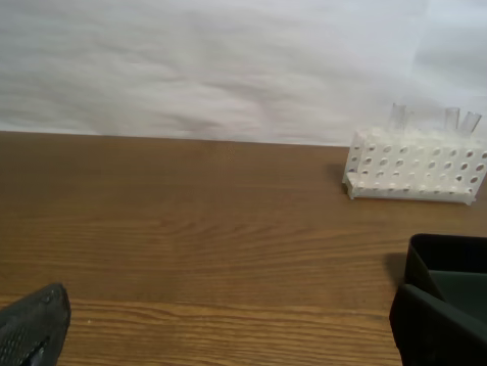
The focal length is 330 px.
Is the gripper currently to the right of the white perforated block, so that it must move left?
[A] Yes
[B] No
B
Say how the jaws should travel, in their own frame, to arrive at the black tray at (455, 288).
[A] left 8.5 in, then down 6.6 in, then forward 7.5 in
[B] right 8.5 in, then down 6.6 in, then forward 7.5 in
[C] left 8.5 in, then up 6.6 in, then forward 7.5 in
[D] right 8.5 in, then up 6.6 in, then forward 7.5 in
B
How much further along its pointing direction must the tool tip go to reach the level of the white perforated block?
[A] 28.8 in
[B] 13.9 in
B
